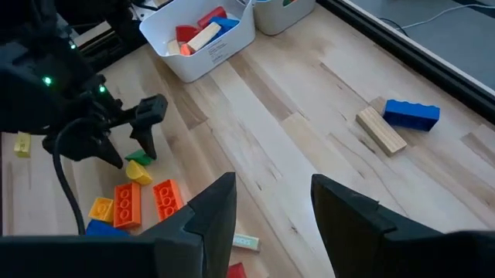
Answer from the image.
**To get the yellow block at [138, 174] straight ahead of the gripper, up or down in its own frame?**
down

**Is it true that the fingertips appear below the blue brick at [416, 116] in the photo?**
yes

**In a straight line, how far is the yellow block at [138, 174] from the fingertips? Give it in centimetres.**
about 33.3 centimetres

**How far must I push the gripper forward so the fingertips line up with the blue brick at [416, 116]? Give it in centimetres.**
about 22.5 centimetres

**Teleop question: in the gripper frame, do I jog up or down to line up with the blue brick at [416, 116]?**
down

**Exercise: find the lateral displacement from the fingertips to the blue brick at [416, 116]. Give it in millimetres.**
208 millimetres to the right

